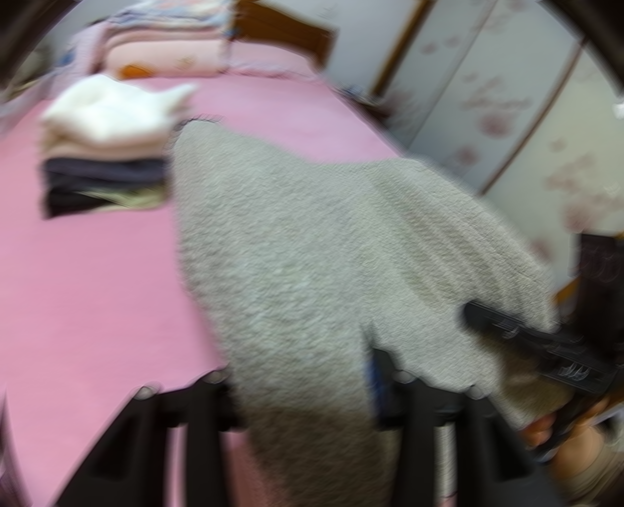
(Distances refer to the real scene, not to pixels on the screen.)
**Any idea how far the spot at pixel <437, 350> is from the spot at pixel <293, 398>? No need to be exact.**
As the crow flies, the spot at pixel <437, 350> to the spot at pixel <293, 398> is 13 centimetres.

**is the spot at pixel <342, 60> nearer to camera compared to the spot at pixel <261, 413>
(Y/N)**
N

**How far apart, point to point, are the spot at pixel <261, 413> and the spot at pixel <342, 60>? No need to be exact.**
The 3D distance between the spot at pixel <261, 413> and the spot at pixel <342, 60> comes to 215 centimetres.

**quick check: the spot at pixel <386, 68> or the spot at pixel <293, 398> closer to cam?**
In the depth comparison of the spot at pixel <386, 68> and the spot at pixel <293, 398>, the closer one is the spot at pixel <293, 398>.

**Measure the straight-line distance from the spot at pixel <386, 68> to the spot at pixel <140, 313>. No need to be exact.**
Measured in 3D, the distance from the spot at pixel <386, 68> to the spot at pixel <140, 313> is 232 centimetres.

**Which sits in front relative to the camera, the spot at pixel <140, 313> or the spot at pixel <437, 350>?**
Weighing the spot at pixel <140, 313> against the spot at pixel <437, 350> for camera distance, the nearer is the spot at pixel <437, 350>.

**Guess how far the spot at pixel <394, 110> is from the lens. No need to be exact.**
The spot at pixel <394, 110> has a depth from the camera of 170 centimetres.

